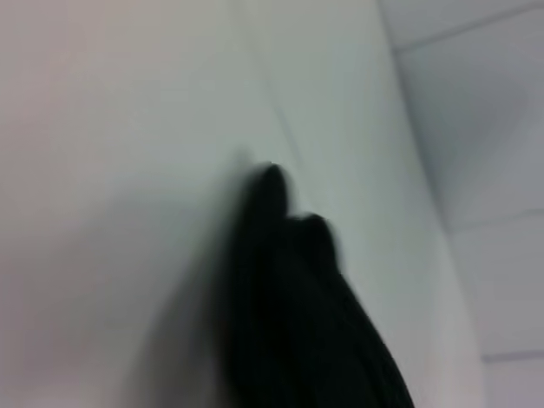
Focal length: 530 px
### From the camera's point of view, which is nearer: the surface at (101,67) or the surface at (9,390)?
surface at (9,390)

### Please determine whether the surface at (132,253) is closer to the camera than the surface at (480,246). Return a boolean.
true

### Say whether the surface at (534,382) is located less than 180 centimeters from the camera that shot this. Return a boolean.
true

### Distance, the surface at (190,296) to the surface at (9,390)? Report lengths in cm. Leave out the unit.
9.4

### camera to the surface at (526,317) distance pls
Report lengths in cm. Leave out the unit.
107.3

